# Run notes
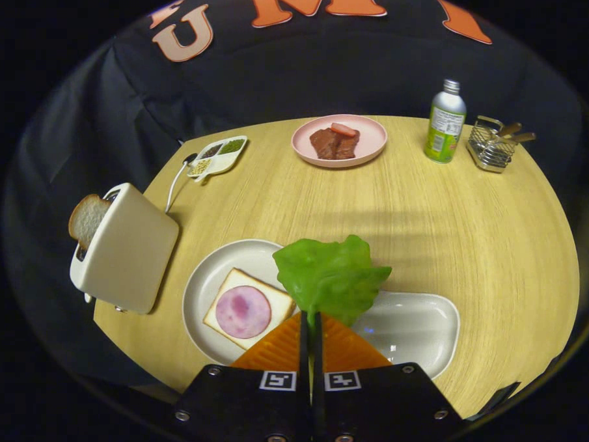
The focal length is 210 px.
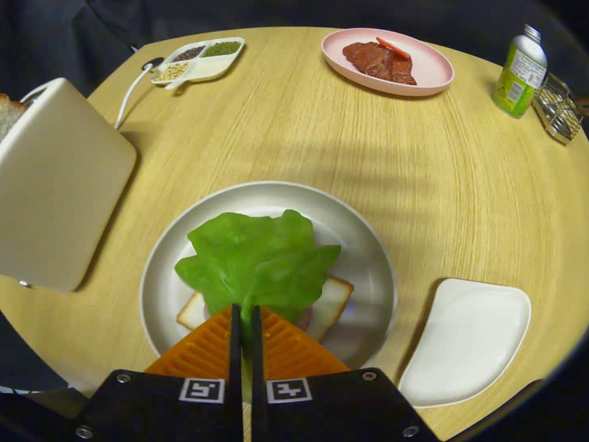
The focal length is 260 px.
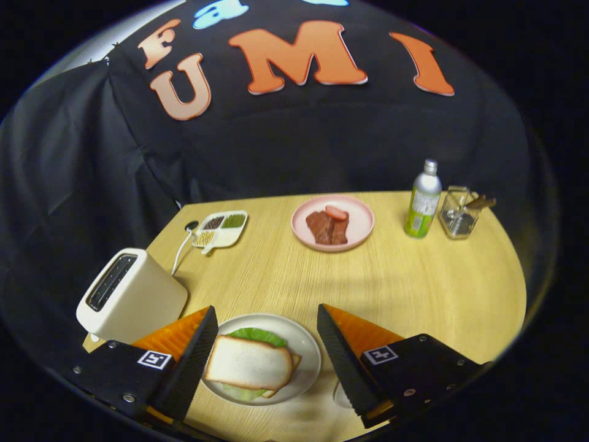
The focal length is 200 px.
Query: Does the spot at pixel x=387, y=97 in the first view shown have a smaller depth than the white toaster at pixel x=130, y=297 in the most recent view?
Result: nope
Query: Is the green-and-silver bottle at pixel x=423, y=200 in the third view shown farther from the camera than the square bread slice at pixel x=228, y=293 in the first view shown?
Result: yep
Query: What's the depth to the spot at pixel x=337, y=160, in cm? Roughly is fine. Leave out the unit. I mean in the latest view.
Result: 62
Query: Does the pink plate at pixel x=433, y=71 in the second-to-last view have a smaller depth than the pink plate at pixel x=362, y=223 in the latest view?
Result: yep
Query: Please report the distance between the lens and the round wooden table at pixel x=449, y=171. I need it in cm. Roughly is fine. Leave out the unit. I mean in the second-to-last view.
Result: 25
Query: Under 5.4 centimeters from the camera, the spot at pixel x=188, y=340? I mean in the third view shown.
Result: nope
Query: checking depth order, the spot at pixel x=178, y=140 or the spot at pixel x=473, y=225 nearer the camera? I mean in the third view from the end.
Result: spot at pixel x=473, y=225
